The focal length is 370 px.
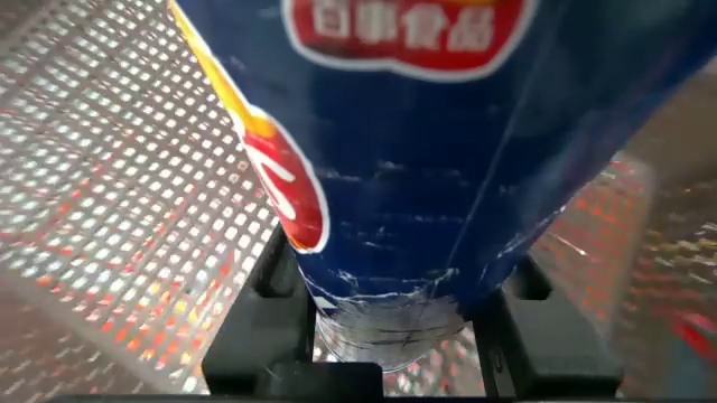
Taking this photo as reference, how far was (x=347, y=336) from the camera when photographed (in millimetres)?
91

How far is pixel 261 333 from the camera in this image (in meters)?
0.071

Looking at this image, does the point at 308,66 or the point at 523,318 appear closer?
the point at 308,66

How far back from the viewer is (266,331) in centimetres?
7.1

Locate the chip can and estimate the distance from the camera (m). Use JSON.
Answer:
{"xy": [415, 168], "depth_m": 0.041}

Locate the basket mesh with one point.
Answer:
(101,191)

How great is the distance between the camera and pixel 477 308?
0.080 meters

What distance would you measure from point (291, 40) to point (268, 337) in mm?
56

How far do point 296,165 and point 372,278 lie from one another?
2.7 centimetres

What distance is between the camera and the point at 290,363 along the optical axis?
0.065 m

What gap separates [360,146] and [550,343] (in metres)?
0.058

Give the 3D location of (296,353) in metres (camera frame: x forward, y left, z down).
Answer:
(0.068, 0.011, 0.028)

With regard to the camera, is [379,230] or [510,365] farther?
[510,365]

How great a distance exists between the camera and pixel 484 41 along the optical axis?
3.2 centimetres

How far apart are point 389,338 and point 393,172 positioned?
58 millimetres

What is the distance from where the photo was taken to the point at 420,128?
0.037 m

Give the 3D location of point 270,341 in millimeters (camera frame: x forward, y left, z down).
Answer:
(69, 17, 26)

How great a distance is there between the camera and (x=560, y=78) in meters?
0.034
